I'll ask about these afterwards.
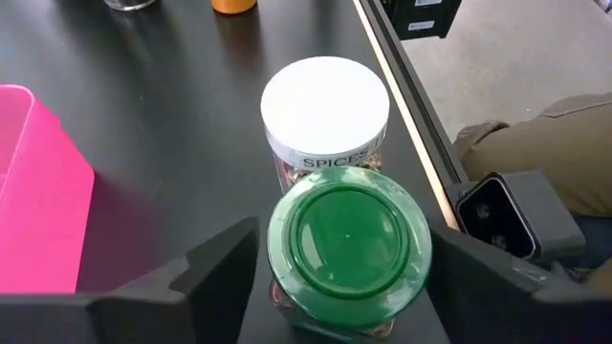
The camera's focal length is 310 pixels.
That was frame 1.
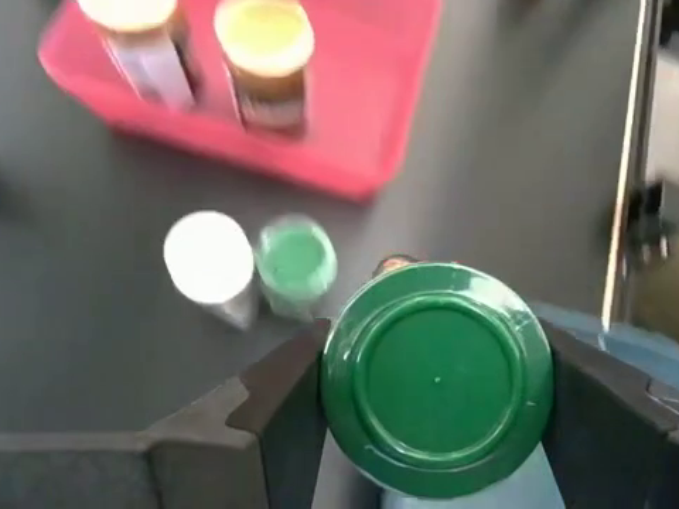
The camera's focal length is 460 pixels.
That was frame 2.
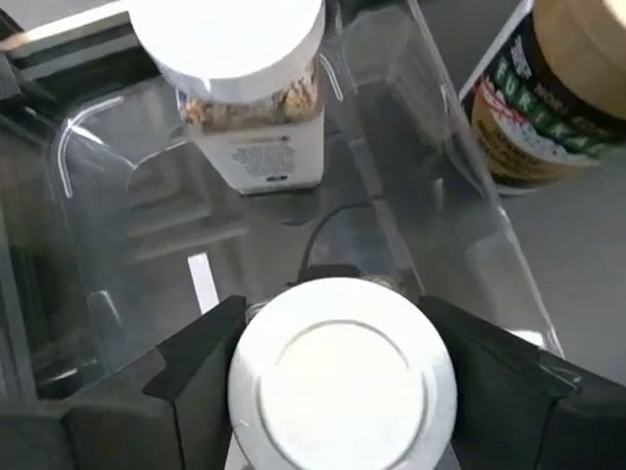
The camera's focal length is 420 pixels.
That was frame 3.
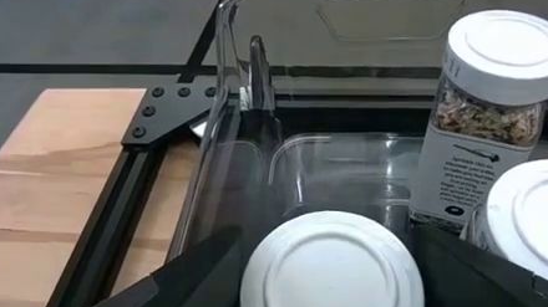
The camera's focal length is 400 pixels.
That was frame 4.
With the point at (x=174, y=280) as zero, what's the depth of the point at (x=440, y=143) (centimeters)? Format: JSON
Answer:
{"estimate_cm": 9.9}
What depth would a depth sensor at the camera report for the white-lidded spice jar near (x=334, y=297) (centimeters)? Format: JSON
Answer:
{"estimate_cm": 8.3}
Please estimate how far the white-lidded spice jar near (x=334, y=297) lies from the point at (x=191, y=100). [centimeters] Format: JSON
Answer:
{"estimate_cm": 22.8}
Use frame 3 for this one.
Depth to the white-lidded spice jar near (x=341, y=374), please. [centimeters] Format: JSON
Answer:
{"estimate_cm": 8.2}
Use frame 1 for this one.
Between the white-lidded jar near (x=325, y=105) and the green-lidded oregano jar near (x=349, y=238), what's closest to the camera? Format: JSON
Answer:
{"estimate": "green-lidded oregano jar"}
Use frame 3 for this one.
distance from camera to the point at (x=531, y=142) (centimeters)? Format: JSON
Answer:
{"estimate_cm": 14.1}
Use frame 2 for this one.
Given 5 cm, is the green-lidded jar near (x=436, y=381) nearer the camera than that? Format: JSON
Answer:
{"estimate": false}
